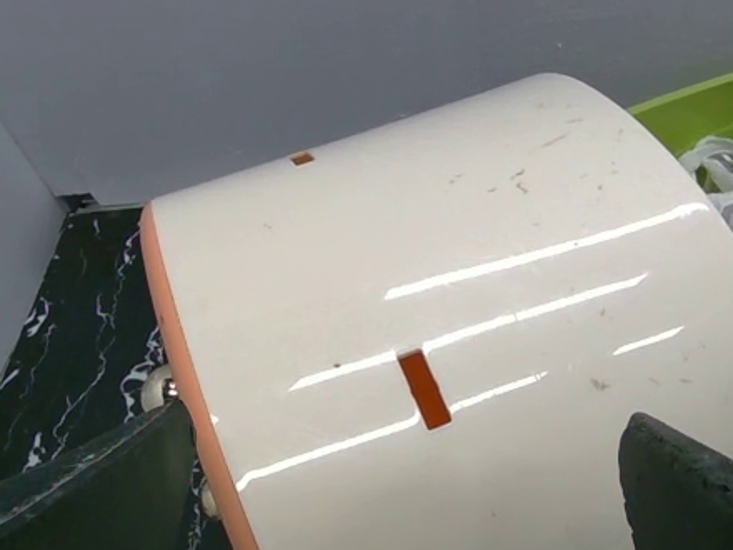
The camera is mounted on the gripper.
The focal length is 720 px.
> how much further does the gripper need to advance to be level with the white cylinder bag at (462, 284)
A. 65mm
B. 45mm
A. 65mm
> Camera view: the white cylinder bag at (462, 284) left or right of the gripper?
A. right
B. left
A. right
